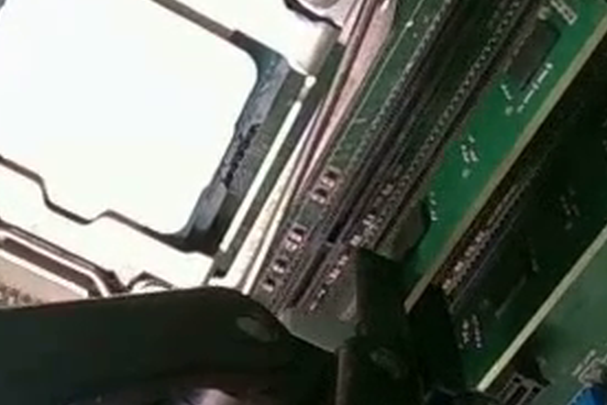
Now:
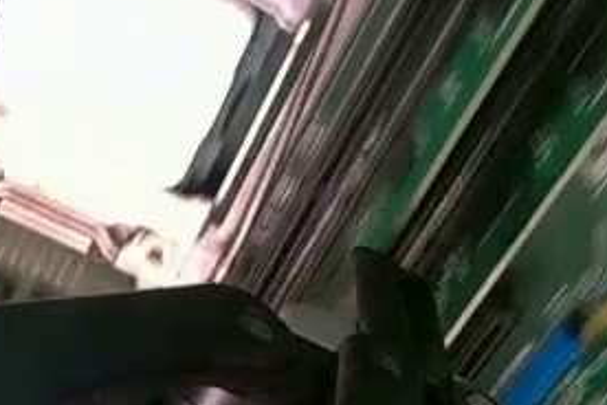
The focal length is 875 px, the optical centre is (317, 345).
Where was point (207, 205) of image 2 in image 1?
[210, 257]
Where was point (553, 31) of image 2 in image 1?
[587, 82]
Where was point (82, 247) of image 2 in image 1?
[82, 291]
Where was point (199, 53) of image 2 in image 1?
[200, 99]
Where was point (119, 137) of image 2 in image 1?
[117, 184]
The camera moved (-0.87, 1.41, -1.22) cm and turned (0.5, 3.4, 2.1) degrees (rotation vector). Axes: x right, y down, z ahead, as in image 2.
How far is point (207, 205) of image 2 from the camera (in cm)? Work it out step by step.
In image 1: (210, 257)
Lens distortion: small
With the camera's turn undone = (210, 257) rotated by (-0.5, -3.4, -2.1) degrees = (154, 269)
Shift in y = 269 - 205 = 64 px
Pixels from centre = 269 - 345 = -76 px
Depth = (focal length · move down - pixels from centre · move ahead) / shift = (875 · 1.41 - (-76) · (-1.22)) / 64 = (1233.75 - 92.72) / 64 = 1141.03 / 64 = 17.8 cm
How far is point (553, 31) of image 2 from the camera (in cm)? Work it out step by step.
In image 1: (587, 82)
Lens distortion: small
With the camera's turn undone = (587, 82) rotated by (-0.5, -3.4, -2.1) degrees = (521, 86)
Shift in y = 86 - 31 = 55 px
Pixels from centre = 86 - 345 = -259 px
Depth = (focal length · move down - pixels from centre · move ahead) / shift = (875 · 1.41 - (-259) · (-1.22)) / 55 = (1233.75 - 315.98) / 55 = 917.77 / 55 = 16.7 cm
